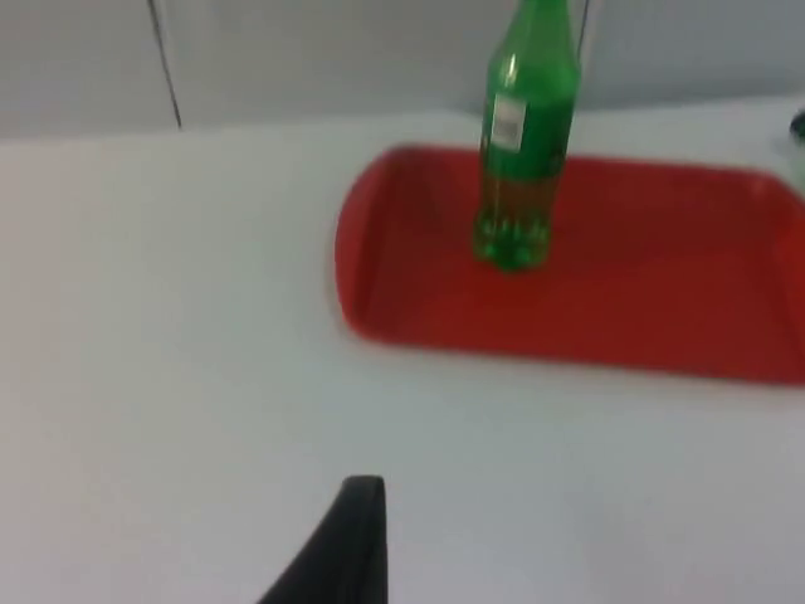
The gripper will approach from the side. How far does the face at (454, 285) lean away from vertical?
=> 90 degrees
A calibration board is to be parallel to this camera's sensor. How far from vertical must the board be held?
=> 43 degrees
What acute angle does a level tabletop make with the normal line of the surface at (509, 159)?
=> 7 degrees
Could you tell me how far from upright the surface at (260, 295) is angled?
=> 90 degrees
